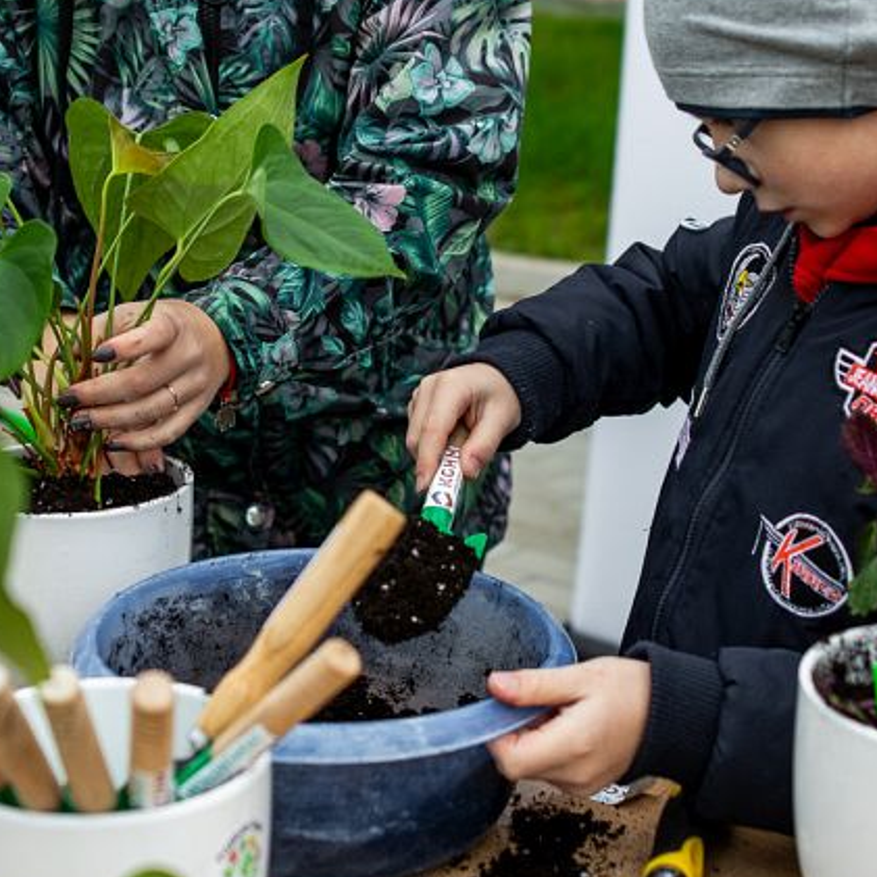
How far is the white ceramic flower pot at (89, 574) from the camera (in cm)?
128.4
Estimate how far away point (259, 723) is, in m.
0.948
